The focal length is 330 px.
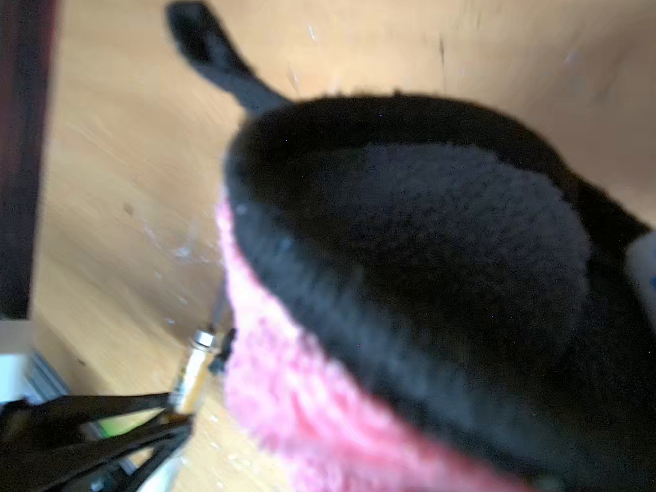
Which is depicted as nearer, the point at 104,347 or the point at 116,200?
the point at 116,200

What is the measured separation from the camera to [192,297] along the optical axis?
1.133ft

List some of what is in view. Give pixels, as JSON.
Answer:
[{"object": "black backing", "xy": [430, 241]}]

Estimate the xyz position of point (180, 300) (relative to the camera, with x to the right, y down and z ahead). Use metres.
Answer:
(-0.144, 0.050, 0.356)

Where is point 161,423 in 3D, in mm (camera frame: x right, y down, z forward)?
(-112, 113, 250)

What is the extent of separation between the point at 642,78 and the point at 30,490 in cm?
36.1

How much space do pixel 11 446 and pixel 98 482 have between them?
0.05 meters

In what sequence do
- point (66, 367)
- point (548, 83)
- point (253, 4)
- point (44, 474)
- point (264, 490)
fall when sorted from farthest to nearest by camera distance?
point (66, 367)
point (264, 490)
point (253, 4)
point (44, 474)
point (548, 83)

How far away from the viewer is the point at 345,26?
0.23 m

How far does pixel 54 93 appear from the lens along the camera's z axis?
0.49m

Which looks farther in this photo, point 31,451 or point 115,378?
point 115,378

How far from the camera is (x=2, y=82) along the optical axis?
51.6 cm

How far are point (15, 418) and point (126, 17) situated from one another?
1.196ft

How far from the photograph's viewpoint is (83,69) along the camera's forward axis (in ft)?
1.45

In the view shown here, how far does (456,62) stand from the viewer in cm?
18.7

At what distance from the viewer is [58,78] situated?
47.8cm

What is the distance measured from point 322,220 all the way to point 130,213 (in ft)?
1.33

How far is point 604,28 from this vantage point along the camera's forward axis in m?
0.14
